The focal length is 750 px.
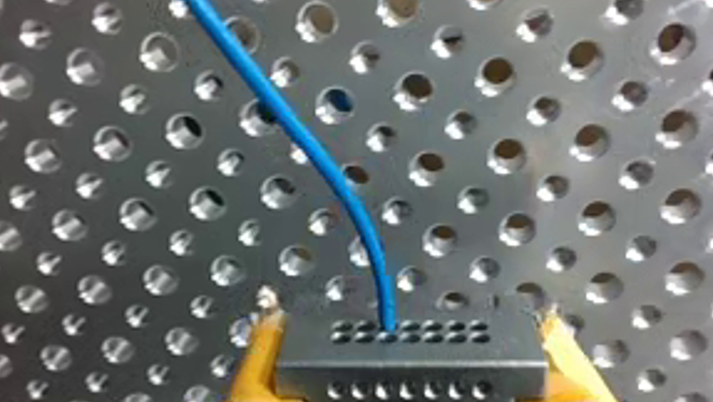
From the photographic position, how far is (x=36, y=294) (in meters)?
0.22

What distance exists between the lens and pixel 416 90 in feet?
0.61

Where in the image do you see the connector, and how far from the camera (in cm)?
(413, 363), 11.8 cm

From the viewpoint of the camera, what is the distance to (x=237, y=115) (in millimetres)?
192

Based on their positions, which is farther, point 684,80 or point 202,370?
point 202,370

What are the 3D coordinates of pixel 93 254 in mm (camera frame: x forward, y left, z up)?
(214, 73, -15)

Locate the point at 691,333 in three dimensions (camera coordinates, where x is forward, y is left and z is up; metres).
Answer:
(0.199, -0.092, -0.036)

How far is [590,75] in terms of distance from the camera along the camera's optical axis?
0.578ft

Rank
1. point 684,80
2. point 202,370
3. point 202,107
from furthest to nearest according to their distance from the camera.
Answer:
point 202,370
point 202,107
point 684,80

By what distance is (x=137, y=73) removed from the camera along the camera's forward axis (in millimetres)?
193

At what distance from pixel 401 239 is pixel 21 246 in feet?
0.35

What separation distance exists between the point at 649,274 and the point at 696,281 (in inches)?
0.51

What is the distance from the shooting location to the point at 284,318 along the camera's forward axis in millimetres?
141

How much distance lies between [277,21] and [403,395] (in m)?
0.10

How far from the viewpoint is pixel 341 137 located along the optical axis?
0.19 m

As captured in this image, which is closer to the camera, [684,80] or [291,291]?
[684,80]

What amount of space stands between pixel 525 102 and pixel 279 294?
8.5cm

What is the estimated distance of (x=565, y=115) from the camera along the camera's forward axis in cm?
18.0
